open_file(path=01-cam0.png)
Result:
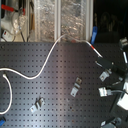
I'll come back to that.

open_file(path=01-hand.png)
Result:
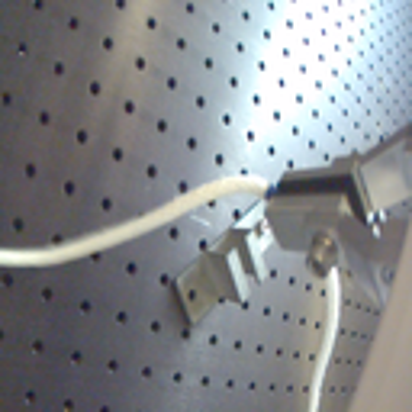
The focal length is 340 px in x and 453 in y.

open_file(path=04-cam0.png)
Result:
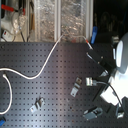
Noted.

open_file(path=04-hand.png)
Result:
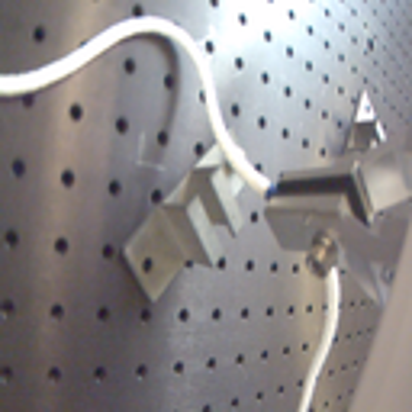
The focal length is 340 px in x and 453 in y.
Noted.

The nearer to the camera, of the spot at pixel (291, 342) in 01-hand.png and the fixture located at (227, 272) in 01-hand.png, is the fixture located at (227, 272) in 01-hand.png.
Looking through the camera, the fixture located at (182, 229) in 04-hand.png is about 17.7 cm away.
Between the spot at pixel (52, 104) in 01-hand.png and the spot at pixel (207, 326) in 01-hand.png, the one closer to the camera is the spot at pixel (52, 104) in 01-hand.png.
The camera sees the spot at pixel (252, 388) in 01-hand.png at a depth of 27.7 cm.
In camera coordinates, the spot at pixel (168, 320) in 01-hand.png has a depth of 22.7 cm.
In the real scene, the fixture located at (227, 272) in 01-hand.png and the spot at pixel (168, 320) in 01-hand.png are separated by 4.7 cm, point to point.
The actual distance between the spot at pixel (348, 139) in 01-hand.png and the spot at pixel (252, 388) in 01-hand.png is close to 22.3 cm.
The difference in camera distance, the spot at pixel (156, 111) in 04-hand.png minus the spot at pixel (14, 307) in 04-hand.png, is 4.2 cm.
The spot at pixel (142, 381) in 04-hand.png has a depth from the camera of 18.0 cm.
